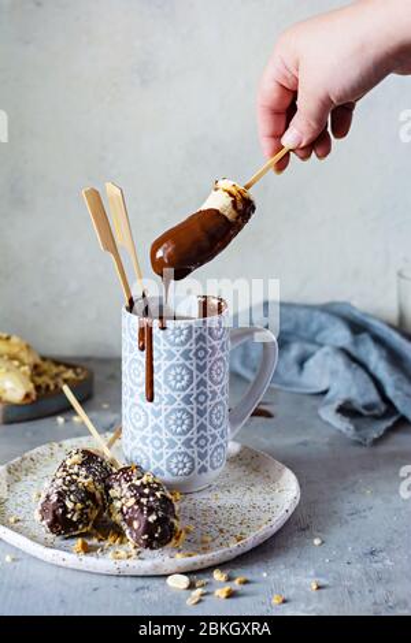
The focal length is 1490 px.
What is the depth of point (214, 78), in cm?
118.6
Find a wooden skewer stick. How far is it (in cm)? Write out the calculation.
Position in the image: (107, 238)
Opposite edges: (88, 188), (132, 307)
Size in pixels = √((132 - 88)² + (307 - 188)²) = 127 px
Physical size ≈ 7.8 cm
Distance = focal length · physical size / size in pixels = 1490 · 7.8 / 127 = 91.5 cm
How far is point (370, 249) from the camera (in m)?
1.234
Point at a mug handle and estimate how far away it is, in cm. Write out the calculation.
Position in the image: (259, 378)
Opposite edges: (232, 438), (262, 329)
Size in pixels = √((262 - 232)² + (438 - 329)²) = 113 px
Physical size ≈ 7.4 cm
Distance = focal length · physical size / size in pixels = 1490 · 7.4 / 113 = 97.6 cm
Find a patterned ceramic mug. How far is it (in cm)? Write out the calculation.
Position in the image: (187, 393)
Opposite edges: (169, 484), (208, 297)
Size in pixels = √((208 - 169)² + (484 - 297)²) = 191 px
Physical size ≈ 11.7 cm
Distance = focal length · physical size / size in pixels = 1490 · 11.7 / 191 = 91.3 cm
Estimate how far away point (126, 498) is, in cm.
85.0
